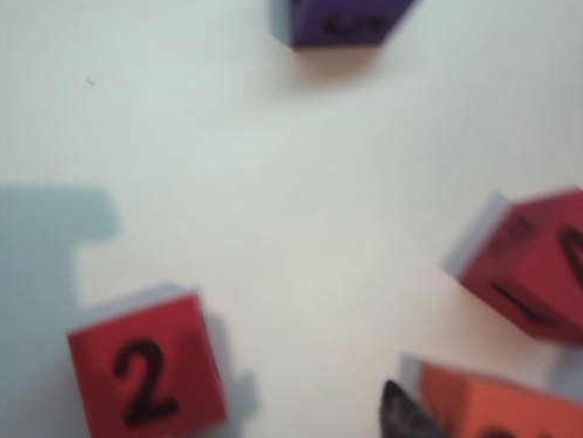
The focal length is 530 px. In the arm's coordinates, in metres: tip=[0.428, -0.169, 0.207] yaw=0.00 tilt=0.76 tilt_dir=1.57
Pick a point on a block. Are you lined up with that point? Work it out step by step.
Block: at (149, 384)
Going straight down, the gripper lands at: (207, 356)
Offset right in the image: about -0.023 m
Offset up in the image: about -0.011 m
Image right, in the arm's axes = (cos(yaw), sin(yaw)) = (cos(0.00), sin(0.00)) = (1.000, 0.000)
Image up, in the arm's axes = (-sin(yaw), cos(yaw)) = (0.000, 1.000)
Move = offset right * image right + offset up * image up = -0.023 * (1.000, 0.000) + (-0.011) * (0.000, 1.000) = (-0.023, -0.011) m
Target = tip + move = (0.428, -0.169) + (-0.023, -0.011) = (0.405, -0.180) m
Distance to move = sqrt((-0.023)^2 + (-0.011)^2) = 0.025 m
Lined up (within 0.02 m)? 0.025 >= 0.02, so no
